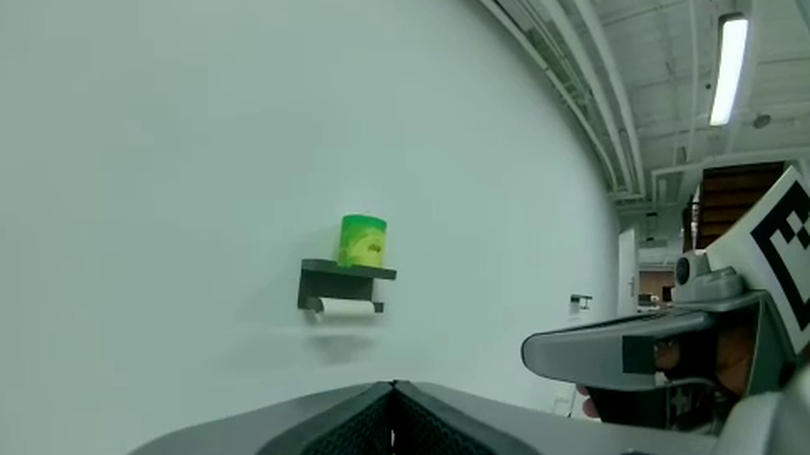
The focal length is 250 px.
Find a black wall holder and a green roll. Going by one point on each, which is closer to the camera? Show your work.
Black wall holder: at (333, 283), depth ≈ 52.0 cm
Green roll: at (363, 233), depth ≈ 46.9 cm
Depths: 46.9 < 52.0
Answer: green roll
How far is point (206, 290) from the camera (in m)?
0.37
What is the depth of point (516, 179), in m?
1.03
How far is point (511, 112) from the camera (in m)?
1.06
